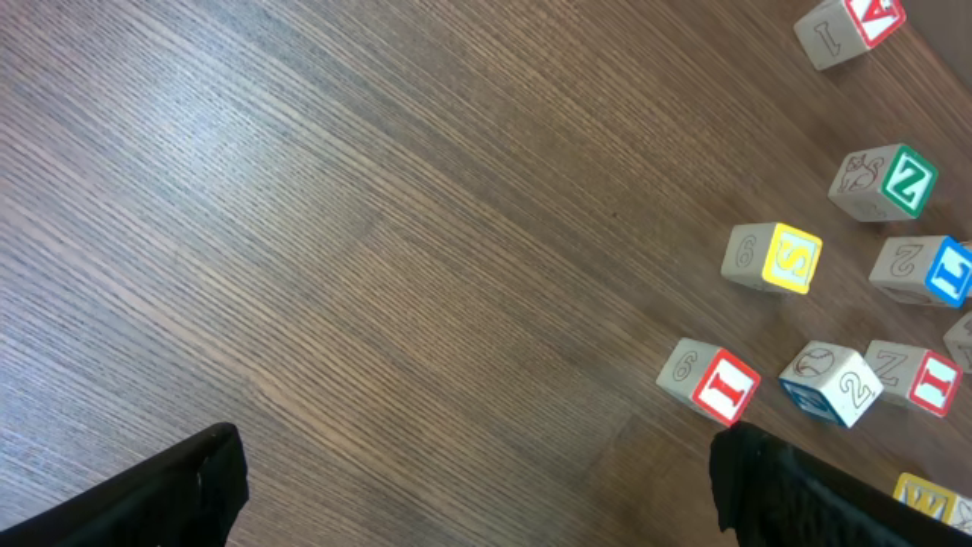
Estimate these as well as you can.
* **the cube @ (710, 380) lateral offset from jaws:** 10.7 cm to the right
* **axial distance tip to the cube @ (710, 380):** 11.8 cm
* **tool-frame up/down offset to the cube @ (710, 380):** 7.7 cm down
